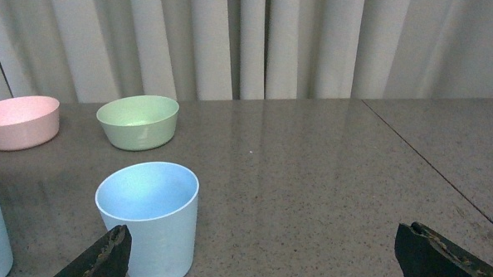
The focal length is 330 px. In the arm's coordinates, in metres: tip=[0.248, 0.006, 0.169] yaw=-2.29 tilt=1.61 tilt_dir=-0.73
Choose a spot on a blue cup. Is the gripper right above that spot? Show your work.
Blue cup: pixel (148, 220)
Spot straight below the gripper: below the image
Gap right in the image ≈ -0.062 m
Gap up in the image ≈ 0.095 m
Image right, in the arm's axes = (cos(yaw), sin(yaw)) = (cos(-2.29), sin(-2.29)) = (-0.659, -0.752)
Image up, in the arm's axes = (-sin(yaw), cos(yaw)) = (0.752, -0.659)
Move = gap right × image right + gap up × image up = -0.062 × (-0.659, -0.752) + 0.095 × (0.752, -0.659) = (0.112, -0.016) m
Target = tip + move = (0.248, 0.006) + (0.112, -0.016) = (0.360, -0.010) m
Length of the move = √(0.112² + (-0.016)²) = 0.113 m
Lined up (within 0.02 m)? 0.113 ≥ 0.02, so no
